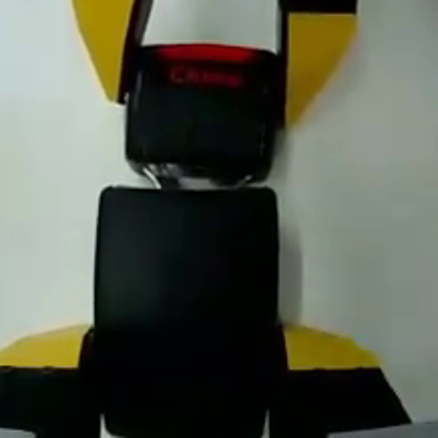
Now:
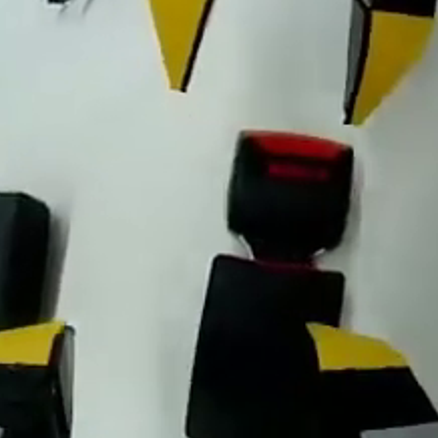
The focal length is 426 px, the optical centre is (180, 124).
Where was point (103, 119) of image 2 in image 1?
[19, 52]
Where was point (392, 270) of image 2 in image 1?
[366, 204]
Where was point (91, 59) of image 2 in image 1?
out of view
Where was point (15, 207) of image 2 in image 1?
out of view
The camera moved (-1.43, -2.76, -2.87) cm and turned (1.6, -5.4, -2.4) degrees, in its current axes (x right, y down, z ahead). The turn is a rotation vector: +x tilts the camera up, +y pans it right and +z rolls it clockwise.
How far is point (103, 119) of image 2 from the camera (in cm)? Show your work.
Same point in image 1: (19, 52)
Lens distortion: too large to triangulate
Estimated depth ≈ 21.7 cm
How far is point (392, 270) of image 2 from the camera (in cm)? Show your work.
Same point in image 1: (366, 204)
Lens distortion: too large to triangulate
Estimated depth ≈ 16.0 cm
